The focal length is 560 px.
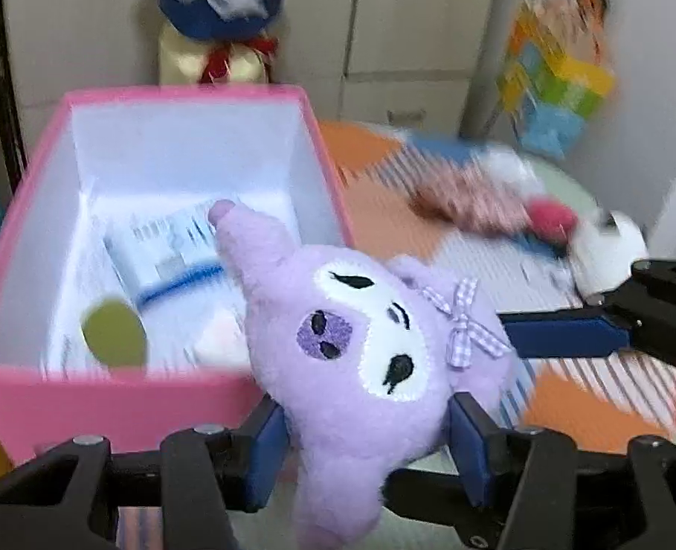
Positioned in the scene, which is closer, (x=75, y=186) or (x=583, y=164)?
(x=75, y=186)

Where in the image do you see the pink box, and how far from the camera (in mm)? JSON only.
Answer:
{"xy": [120, 403], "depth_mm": 231}

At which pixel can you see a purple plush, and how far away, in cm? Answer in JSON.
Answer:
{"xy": [358, 350], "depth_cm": 14.3}

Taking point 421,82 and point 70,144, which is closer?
point 70,144

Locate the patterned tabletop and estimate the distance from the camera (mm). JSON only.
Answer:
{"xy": [604, 403], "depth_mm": 377}

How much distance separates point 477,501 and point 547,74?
908 millimetres

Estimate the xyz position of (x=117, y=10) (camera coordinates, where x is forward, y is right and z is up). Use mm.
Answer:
(887, -413, 487)

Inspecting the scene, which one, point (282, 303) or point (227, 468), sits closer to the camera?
point (227, 468)

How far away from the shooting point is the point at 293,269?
0.16 meters

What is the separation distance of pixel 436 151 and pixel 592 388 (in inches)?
14.05

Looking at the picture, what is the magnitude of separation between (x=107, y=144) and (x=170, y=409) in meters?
0.29

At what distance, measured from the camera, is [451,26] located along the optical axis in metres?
1.16

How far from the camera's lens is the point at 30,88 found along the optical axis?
0.91 meters

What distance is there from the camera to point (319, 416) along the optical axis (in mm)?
137

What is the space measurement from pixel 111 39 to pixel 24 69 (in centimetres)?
18.2

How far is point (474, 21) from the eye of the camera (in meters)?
1.17

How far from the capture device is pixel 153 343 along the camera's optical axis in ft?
1.19

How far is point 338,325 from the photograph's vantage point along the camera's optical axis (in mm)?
147

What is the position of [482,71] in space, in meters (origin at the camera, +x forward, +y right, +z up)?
(1.278, 0.353, 0.503)

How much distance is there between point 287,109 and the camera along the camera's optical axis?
1.467 feet
